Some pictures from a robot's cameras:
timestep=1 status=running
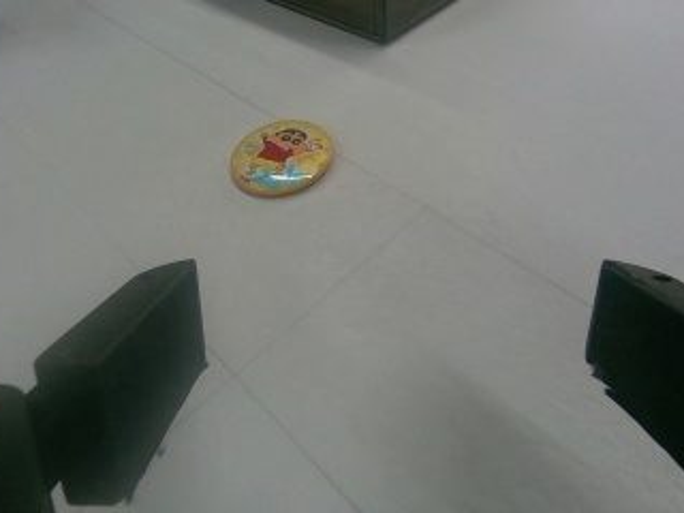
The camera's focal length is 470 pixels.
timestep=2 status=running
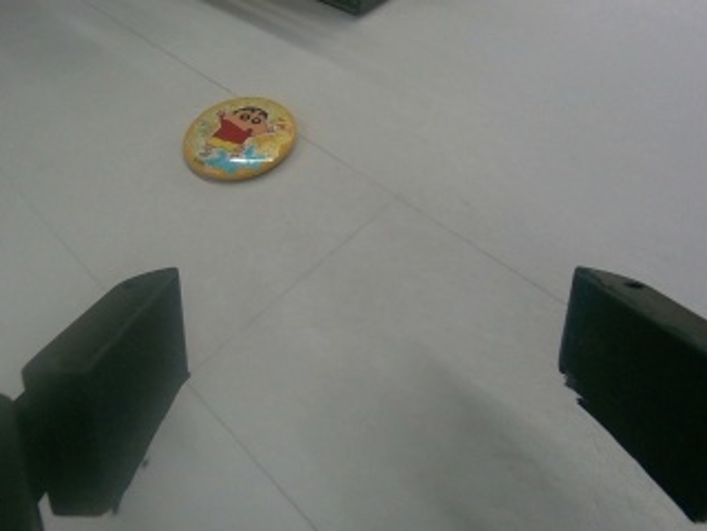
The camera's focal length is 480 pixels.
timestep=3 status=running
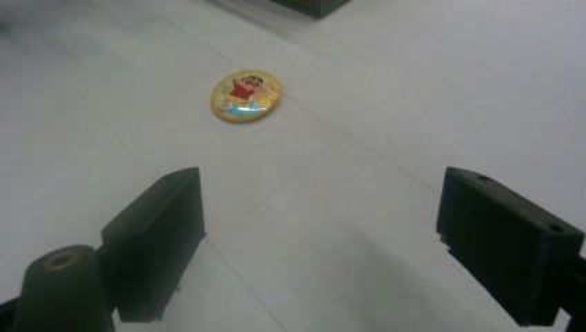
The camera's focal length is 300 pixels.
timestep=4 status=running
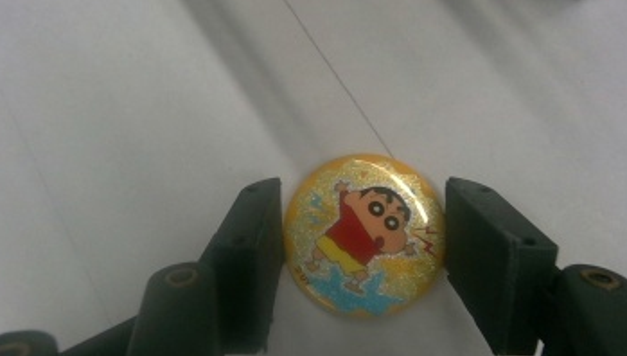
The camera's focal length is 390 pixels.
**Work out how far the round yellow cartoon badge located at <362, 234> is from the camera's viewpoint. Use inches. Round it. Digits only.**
4

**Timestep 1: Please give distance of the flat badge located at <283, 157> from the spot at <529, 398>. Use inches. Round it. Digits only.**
5

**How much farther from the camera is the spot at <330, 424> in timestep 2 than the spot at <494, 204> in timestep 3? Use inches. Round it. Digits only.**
2

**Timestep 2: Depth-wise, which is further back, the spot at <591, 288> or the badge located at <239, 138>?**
badge located at <239, 138>

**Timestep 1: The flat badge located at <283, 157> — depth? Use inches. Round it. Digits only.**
8

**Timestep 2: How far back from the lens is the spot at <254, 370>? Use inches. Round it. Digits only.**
5

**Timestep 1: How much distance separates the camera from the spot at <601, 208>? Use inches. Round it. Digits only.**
7

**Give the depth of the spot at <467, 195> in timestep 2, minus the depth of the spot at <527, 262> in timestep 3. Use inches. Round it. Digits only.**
4

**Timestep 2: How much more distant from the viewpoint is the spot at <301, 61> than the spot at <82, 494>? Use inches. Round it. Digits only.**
6

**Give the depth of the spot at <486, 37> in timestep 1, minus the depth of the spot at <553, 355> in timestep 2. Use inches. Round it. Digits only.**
4

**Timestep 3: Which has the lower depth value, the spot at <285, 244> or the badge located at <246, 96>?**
spot at <285, 244>

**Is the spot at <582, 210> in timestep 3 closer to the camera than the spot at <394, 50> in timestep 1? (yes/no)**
Yes.

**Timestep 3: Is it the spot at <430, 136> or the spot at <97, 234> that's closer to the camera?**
spot at <97, 234>

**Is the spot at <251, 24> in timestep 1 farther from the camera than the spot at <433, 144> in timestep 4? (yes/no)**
Yes.

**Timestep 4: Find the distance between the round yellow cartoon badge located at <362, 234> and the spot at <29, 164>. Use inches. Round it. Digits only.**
4

